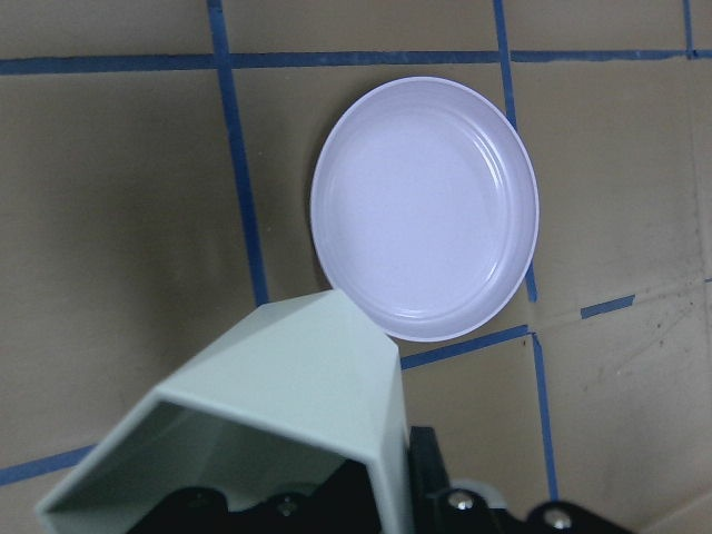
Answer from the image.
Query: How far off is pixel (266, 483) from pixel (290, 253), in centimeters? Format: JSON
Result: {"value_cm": 21.1}
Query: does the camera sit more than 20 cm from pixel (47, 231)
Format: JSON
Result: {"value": true}
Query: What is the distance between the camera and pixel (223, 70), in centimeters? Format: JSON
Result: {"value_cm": 34.9}
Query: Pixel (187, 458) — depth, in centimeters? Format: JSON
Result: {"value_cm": 17.3}
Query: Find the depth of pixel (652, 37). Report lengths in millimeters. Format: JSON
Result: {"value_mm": 508}
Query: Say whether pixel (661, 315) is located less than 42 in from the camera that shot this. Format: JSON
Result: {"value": true}
